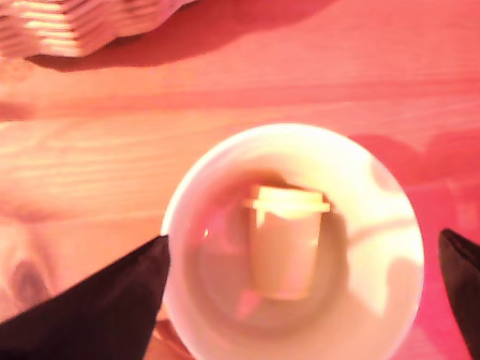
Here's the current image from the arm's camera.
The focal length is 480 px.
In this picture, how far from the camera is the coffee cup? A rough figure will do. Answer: 17 cm
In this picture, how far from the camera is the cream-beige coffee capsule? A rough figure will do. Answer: 18 cm
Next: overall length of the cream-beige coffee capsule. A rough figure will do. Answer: 4 cm
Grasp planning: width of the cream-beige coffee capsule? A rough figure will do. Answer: 3 cm
